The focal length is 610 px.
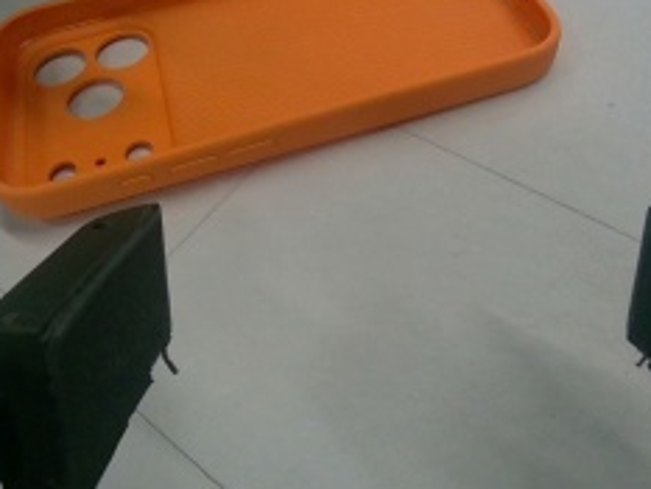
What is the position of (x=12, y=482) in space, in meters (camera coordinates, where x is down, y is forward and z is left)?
(0.026, 0.070, 0.035)

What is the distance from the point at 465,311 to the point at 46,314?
0.088 meters

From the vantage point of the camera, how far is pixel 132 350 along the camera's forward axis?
0.086 m

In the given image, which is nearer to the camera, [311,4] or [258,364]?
[258,364]

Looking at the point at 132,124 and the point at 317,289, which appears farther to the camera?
the point at 132,124

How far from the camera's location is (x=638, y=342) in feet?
0.293

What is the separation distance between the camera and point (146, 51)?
185mm

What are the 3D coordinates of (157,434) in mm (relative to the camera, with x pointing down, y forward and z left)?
(38, 125, 34)

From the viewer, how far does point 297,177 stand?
6.09 inches

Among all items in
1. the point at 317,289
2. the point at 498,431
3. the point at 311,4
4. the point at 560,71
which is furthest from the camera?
the point at 311,4

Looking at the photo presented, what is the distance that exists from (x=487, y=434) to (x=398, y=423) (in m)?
0.017

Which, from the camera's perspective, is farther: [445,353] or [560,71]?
[560,71]

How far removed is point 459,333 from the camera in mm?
128

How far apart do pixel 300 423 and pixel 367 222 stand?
4.9cm

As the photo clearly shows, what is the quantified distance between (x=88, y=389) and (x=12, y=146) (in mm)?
117

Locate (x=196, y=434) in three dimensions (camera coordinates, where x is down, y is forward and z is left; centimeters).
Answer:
(3.8, 12.4, 2.5)

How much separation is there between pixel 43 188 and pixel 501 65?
11.7cm

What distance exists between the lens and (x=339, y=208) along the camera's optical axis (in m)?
0.148

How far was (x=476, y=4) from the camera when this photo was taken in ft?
0.586

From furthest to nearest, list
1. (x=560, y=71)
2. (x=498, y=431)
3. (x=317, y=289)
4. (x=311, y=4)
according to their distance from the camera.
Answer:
(x=311, y=4) → (x=560, y=71) → (x=317, y=289) → (x=498, y=431)

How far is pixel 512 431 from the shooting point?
11.7 cm

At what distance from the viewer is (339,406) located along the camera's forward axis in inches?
4.87
